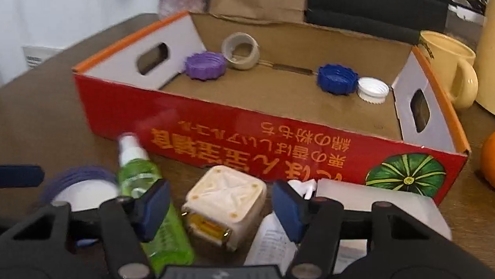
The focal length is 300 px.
To drag the mug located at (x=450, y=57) away from the green bottle located at (x=171, y=247), should I pull it leftward in the picture?
No.
If this photo were converted to a disparity image with closer points shown lighter, which would be darker, the green bottle located at (x=171, y=247) or the mug?
The mug.
Loading items starting from the right side of the image, is the mug loaded after or before the green bottle located at (x=171, y=247)?
Before.
